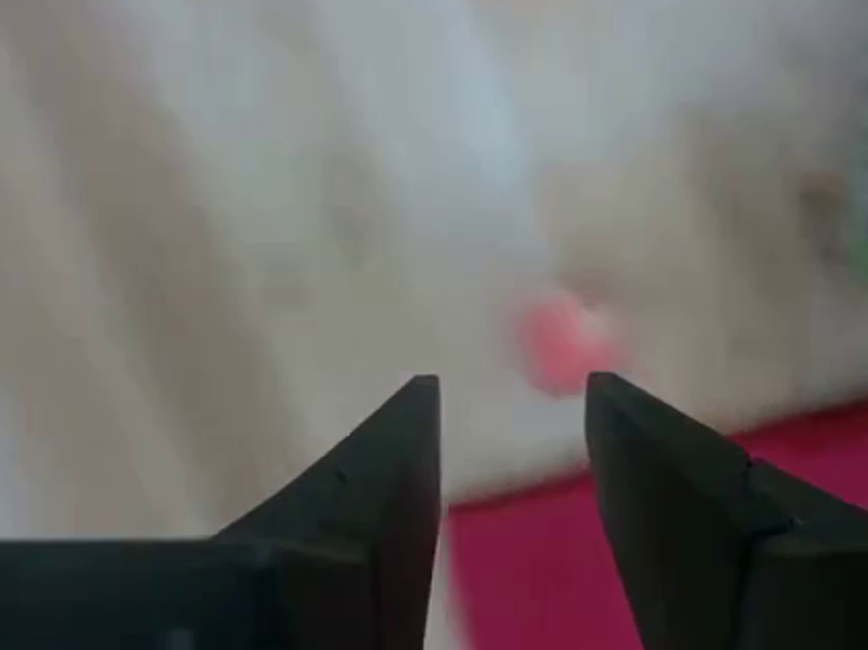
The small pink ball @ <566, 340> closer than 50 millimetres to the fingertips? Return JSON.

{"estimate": false}

